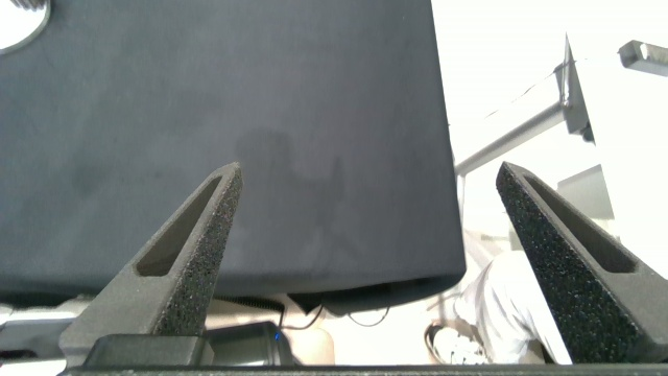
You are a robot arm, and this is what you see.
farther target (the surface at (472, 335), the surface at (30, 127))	The surface at (472, 335)
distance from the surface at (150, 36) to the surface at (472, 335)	1.313 meters
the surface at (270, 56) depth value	0.438 meters
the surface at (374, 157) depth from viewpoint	0.438 meters
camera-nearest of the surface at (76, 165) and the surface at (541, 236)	The surface at (541, 236)
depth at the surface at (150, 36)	0.403 meters
